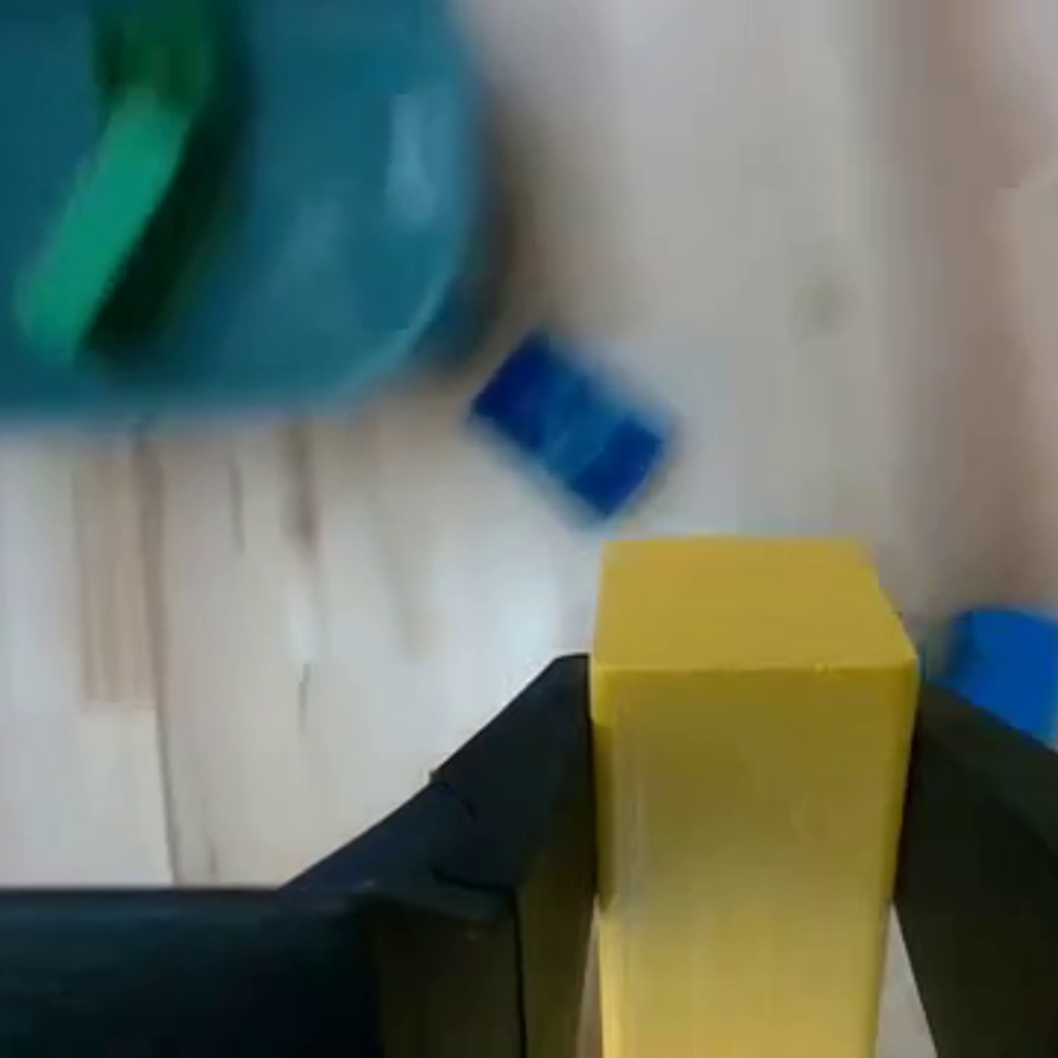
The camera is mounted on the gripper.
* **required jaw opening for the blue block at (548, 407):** 1.1 inches
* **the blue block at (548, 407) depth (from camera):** 10.0 inches
